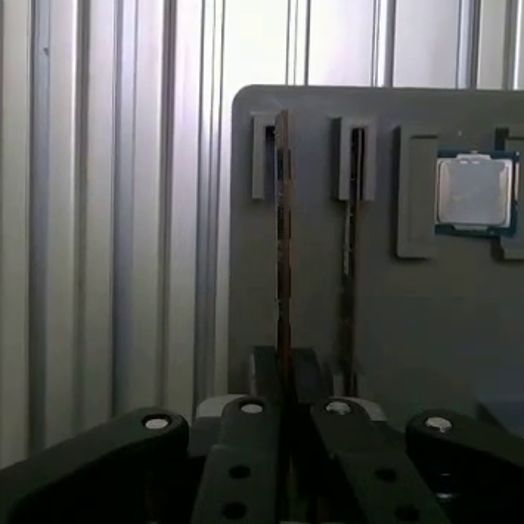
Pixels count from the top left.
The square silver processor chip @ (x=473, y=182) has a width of 32 mm.
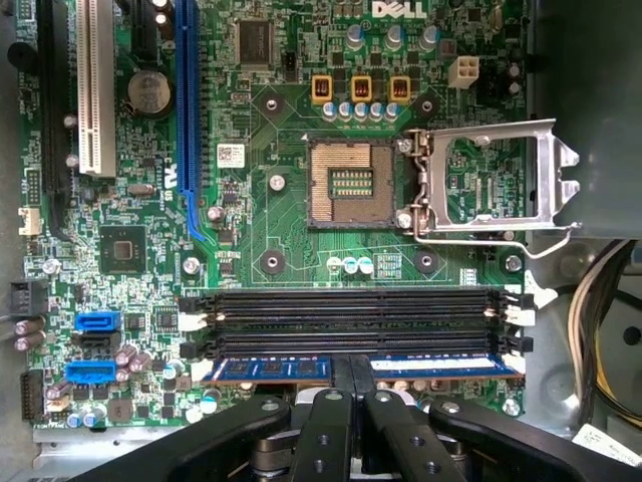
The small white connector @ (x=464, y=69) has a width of 13 mm.
